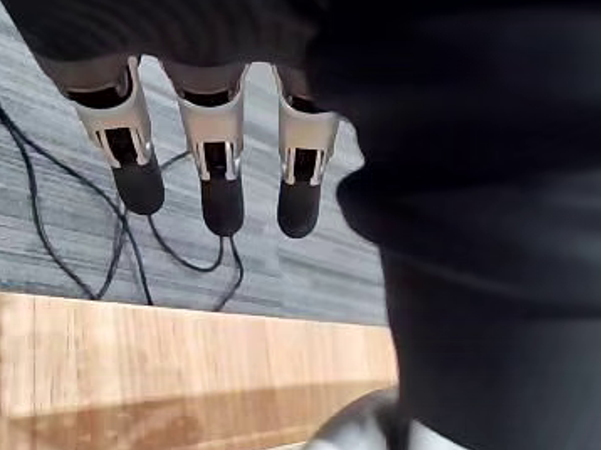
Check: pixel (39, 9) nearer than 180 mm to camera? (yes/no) Yes.
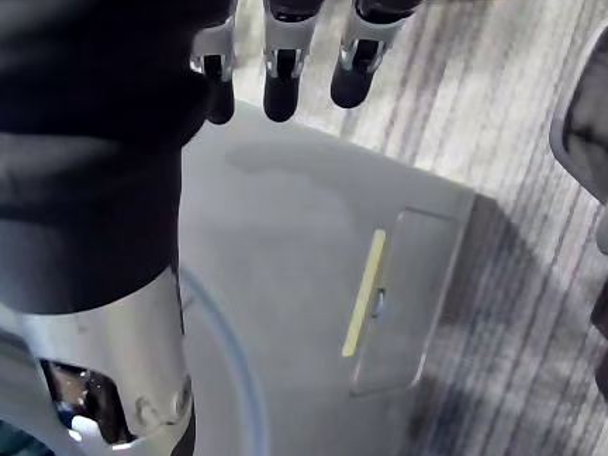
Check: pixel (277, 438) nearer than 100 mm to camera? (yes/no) No.
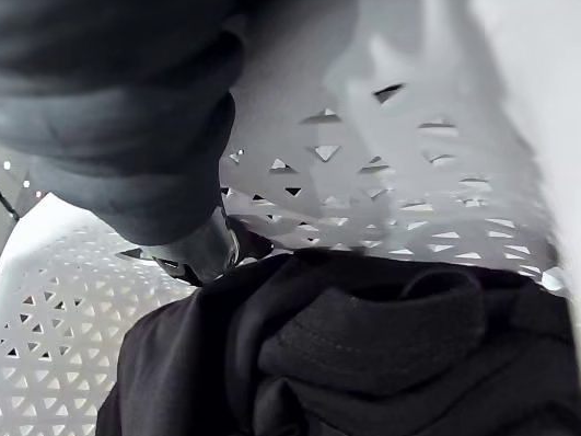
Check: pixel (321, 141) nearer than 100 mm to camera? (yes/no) Yes.
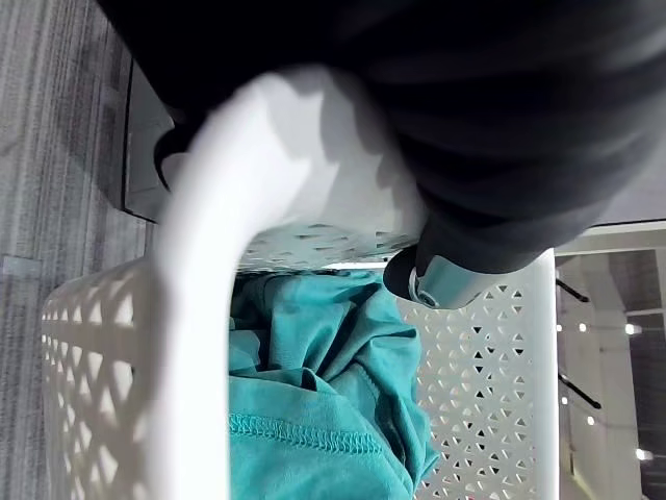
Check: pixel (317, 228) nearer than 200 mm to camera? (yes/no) Yes.
